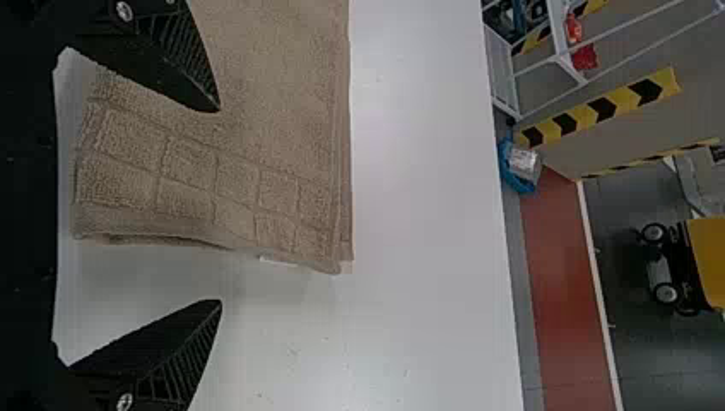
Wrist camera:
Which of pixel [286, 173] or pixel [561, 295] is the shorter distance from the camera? Pixel [286, 173].
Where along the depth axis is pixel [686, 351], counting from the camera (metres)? Around 3.25 meters.
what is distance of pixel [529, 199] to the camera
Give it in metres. Around 2.21 meters.
